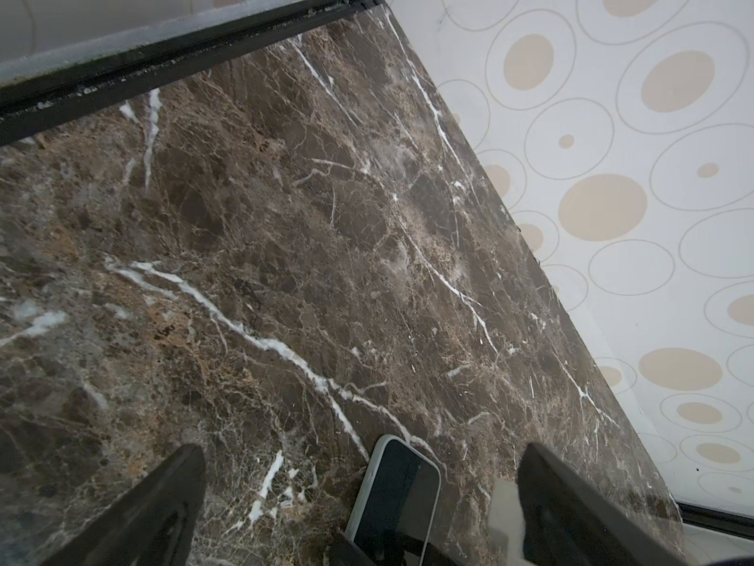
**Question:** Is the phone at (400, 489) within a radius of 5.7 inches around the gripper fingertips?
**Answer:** No

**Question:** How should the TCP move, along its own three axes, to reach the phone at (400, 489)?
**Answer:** Right: 1.3 inches; down: 6.4 inches; forward: 3.6 inches

